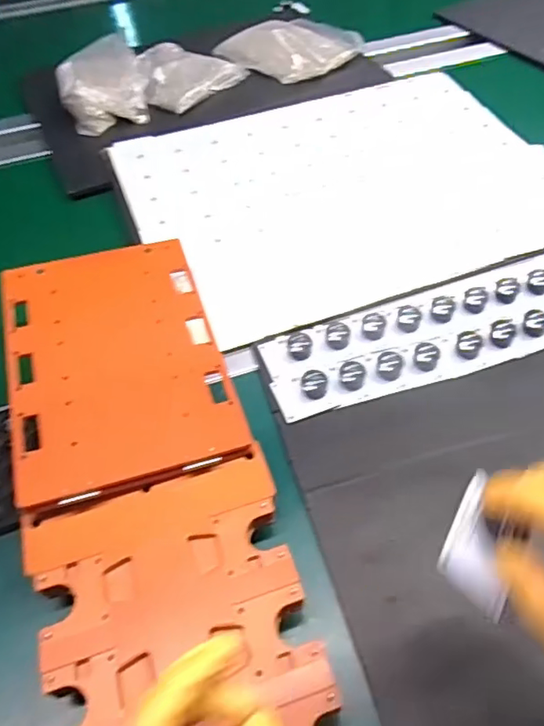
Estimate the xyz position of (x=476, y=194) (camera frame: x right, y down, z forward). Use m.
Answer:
(0.232, -0.190, 0.639)

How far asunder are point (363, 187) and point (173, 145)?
0.789 ft

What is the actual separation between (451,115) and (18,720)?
0.77 m

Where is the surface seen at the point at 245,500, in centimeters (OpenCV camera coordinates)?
(-1.8, 9.4, 38.8)

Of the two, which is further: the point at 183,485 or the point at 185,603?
the point at 183,485

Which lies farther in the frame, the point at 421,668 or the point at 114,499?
the point at 114,499

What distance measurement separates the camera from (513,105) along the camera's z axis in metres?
1.26

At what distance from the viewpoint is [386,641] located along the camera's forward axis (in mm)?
365

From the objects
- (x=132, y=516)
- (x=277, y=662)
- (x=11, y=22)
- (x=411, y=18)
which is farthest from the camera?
(x=411, y=18)

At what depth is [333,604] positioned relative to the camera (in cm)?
38.1

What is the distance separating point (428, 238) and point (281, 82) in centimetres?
35.9

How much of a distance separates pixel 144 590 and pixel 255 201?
0.44m

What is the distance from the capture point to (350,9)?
4.035 ft

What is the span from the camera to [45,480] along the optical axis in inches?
14.88

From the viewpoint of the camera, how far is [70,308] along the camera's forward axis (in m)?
0.48

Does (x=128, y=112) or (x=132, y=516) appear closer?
(x=132, y=516)

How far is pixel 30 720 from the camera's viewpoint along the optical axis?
0.35m

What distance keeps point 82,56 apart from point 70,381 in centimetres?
58.1

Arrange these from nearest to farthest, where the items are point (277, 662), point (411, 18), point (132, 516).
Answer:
point (277, 662) → point (132, 516) → point (411, 18)

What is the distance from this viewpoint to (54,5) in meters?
1.10

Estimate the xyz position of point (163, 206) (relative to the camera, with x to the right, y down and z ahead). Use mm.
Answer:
(-123, -177, 640)

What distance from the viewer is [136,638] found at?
34.0 cm

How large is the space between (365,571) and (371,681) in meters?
0.07
